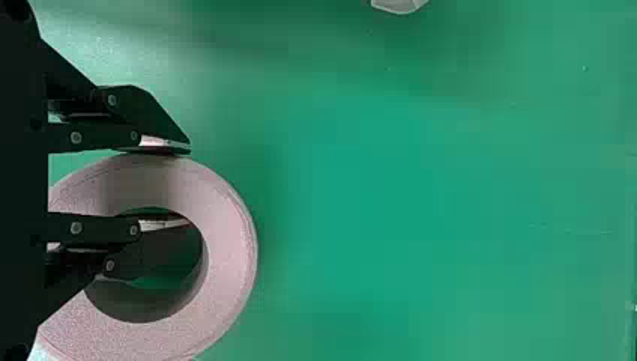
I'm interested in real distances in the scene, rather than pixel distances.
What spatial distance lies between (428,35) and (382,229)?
6.41 inches

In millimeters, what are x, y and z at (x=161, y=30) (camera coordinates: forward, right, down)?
(202, -100, -96)

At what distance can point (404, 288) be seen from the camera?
0.258 metres

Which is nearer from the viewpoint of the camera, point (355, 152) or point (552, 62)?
point (355, 152)

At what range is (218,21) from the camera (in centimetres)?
21.3

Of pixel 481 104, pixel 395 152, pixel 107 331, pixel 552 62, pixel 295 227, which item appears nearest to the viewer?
pixel 107 331

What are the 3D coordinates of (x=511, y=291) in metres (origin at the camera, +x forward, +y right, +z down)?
(0.294, 0.175, 0.098)

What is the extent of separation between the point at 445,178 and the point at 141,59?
23.7 cm

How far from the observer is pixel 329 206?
0.238 metres

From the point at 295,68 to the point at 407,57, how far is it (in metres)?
0.094

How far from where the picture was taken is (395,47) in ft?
0.836

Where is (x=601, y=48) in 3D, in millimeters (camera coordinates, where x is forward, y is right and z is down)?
(332, 291, -139)

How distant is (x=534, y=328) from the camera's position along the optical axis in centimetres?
30.4

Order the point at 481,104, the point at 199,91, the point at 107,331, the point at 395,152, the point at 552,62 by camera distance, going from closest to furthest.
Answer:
the point at 107,331 < the point at 199,91 < the point at 395,152 < the point at 481,104 < the point at 552,62

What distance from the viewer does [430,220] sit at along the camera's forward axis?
0.266 m

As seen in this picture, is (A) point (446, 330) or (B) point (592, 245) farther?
(B) point (592, 245)

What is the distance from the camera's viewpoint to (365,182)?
0.810 feet

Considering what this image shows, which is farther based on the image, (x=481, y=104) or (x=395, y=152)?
(x=481, y=104)

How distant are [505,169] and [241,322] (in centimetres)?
25.6

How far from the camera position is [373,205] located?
24.9 centimetres

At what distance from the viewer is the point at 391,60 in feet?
0.832

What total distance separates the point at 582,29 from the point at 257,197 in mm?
362

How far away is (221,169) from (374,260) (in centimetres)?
13.2
